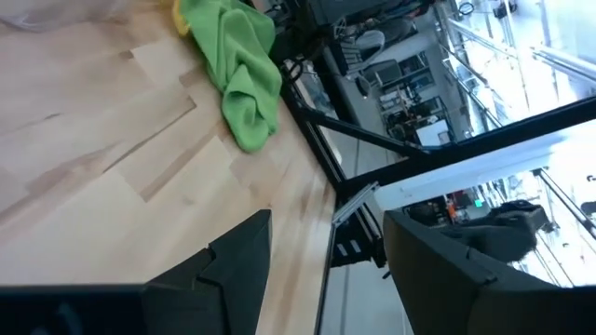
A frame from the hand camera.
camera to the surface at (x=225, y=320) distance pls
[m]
0.060m from the camera.
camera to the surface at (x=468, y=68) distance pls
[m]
4.482m from the camera.
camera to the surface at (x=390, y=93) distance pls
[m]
4.653m from the camera.
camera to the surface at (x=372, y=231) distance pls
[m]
0.857m from the camera.
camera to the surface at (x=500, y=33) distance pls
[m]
4.291m from the camera.
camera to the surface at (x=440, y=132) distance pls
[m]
4.559m from the camera.
